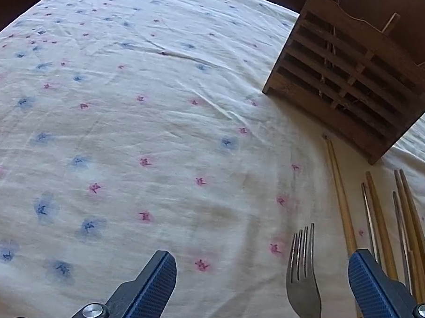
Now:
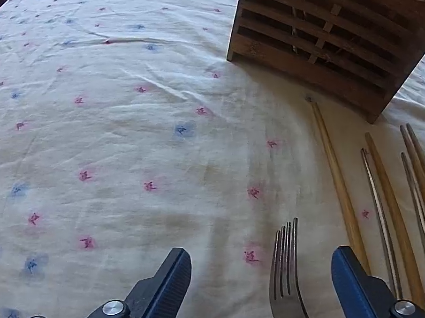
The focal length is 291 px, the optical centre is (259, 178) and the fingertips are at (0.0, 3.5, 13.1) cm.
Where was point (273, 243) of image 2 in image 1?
[292, 241]
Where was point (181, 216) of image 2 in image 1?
[224, 209]
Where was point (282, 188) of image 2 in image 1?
[300, 202]
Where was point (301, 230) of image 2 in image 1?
[314, 235]
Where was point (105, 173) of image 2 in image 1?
[163, 164]
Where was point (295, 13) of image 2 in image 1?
[326, 64]
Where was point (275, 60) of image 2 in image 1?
[302, 100]
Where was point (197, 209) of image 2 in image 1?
[237, 205]
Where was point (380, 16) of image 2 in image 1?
[393, 79]
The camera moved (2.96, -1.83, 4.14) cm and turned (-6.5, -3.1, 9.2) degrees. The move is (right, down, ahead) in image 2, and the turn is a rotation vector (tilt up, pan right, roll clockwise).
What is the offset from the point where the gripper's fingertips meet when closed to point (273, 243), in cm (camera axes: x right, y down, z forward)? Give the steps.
Same point in image 1: (292, 241)
Lens distortion: small
Corrected for the turn = (292, 241) rotated by (6.5, 3.1, -9.2) degrees = (314, 200)
Disparity in y = 200 − 243 = -43 px
Pixels from centre = 200 − 178 = 22 px
Depth = (focal length × move down − pixels from centre × move ahead) ÷ disparity = (291 × (-1.83) − 22 × 4.14) ÷ (-43) = (-532.53 − 91.08) ÷ (-43) = -623.61 ÷ (-43) = 14.5 cm
Right of the camera = (x − centre x) × depth ÷ focal length = (273 − 259) × 14.5 ÷ 291 = 0.7 cm
Down from the camera = (y − centre y) × depth ÷ focal length = (243 − 178) × 14.5 ÷ 291 = 3.2 cm
From the fingertips = (right, down, depth) − fingertips = (0.7, 3.2, 14.5) − (0.0, 3.5, 13.1) = (0.7, -0.3, 1.4) cm
Between the fingers? maybe
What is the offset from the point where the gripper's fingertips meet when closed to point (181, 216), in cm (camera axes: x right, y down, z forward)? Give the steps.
Same point in image 1: (224, 209)
Lens distortion: small
Corrected for the turn = (224, 209) rotated by (6.5, 3.1, -9.2) degrees = (243, 180)
Disparity in x = 243 − 181 = 62 px
Pixels from centre = 243 − 259 = -16 px
Depth = (focal length × move right − pixels from centre × move ahead) ÷ disparity = (291 × 2.96 − (-16) × 4.14) ÷ 62 = (861.36 − (-66.24)) ÷ 62 = 927.6 ÷ 62 = 15.0 cm
Right of the camera ≈ -4.2 cm
Down from the camera ≈ 2.0 cm
From the fingertips = (right, down, depth) − fingertips = (-4.2, 2.0, 15.0) − (0.0, 3.5, 13.1) = (-4.2, -1.5, 1.9) cm
Between the fingers? no
